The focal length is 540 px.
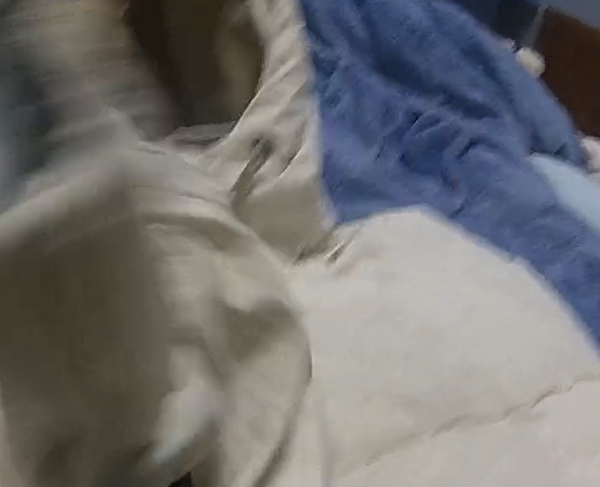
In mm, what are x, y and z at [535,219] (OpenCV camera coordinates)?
(248, -36, 529)

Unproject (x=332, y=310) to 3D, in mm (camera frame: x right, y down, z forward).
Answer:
(18, 36, 300)

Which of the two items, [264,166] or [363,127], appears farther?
[363,127]

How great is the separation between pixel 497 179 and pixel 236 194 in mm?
381

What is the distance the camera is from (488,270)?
38.0cm

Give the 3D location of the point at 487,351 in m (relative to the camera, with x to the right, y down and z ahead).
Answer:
(0.114, 0.057, 0.305)

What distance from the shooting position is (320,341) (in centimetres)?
27.5

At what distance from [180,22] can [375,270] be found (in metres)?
0.223

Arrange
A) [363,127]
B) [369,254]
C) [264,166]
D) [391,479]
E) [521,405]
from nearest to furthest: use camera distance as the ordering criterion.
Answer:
1. [391,479]
2. [521,405]
3. [264,166]
4. [369,254]
5. [363,127]

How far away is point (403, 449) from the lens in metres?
0.228

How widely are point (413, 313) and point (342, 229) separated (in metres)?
0.089

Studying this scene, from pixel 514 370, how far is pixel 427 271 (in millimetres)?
91

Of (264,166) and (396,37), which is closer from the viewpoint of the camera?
(264,166)

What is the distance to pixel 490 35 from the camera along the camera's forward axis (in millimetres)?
799

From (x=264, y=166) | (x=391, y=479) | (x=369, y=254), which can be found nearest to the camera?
(x=391, y=479)

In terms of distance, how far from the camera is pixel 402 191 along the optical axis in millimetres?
534

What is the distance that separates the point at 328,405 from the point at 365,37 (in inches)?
25.14

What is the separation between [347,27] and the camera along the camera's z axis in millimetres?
749

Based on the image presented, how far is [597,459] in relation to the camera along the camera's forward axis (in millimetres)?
257

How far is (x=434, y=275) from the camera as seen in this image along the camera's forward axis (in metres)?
0.352

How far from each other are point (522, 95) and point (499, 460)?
677 millimetres

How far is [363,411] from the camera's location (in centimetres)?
24.0

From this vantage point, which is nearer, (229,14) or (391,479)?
(391,479)
